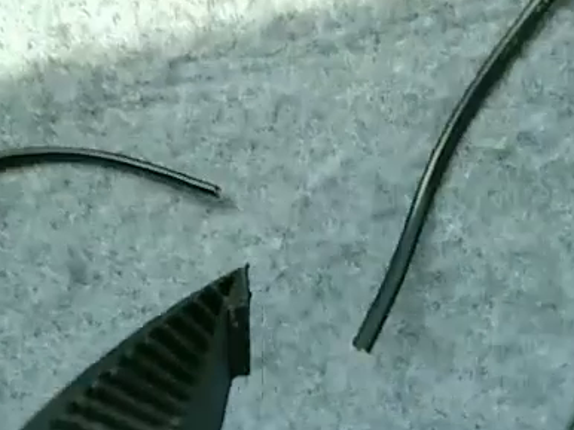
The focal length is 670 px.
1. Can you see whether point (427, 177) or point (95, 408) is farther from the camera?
Point (427, 177)
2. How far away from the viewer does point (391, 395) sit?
8.2 inches
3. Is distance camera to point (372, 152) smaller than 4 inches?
No
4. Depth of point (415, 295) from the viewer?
8.1 inches
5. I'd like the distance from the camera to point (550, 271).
7.9 inches
